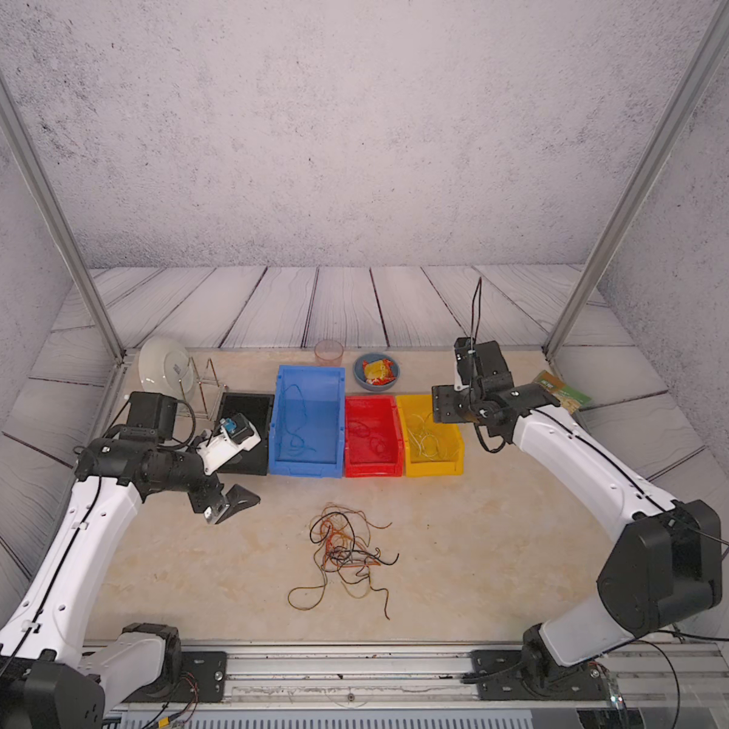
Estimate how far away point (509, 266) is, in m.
1.082
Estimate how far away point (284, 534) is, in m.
0.908
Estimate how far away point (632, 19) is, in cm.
73.6
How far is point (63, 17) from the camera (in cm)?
72.9
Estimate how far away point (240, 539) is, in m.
0.903
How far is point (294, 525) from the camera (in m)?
0.929
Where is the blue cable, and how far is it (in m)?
(304, 404), 1.109 m
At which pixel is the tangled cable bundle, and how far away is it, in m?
(340, 534), 0.882 m
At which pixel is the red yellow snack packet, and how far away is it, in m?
(378, 372), 1.133 m
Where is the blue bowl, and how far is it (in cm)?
(369, 357), 116.2 cm
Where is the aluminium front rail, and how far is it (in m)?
(415, 677), 0.756 m
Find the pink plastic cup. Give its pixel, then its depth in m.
(331, 353), 1.153 m
